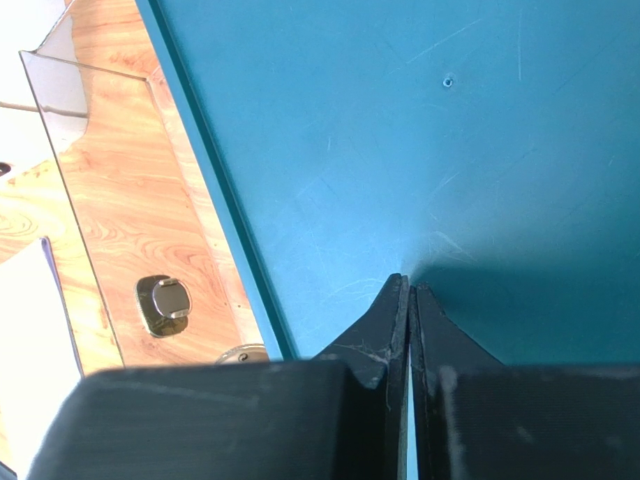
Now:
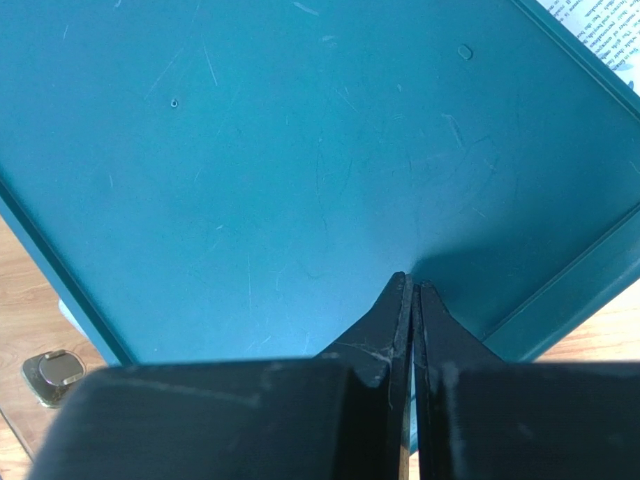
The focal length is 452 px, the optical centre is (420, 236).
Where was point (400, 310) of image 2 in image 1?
on the gripper
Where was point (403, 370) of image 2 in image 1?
on the gripper
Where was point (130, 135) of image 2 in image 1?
[372, 99]
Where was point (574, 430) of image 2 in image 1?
on the gripper
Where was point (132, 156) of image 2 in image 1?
[367, 126]
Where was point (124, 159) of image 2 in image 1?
[354, 125]
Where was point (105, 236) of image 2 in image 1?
[300, 203]
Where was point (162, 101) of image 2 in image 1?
[432, 74]
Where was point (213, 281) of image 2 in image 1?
hidden
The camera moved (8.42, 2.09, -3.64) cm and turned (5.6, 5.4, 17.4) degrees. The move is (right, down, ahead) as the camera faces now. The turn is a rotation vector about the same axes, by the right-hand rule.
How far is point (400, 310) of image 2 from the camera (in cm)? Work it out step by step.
Match in image 1: it moves with the camera, so can't triangulate
Estimated depth ≈ 11.0 cm
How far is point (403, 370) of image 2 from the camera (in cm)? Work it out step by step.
Match in image 1: it moves with the camera, so can't triangulate
Estimated depth ≈ 8.7 cm
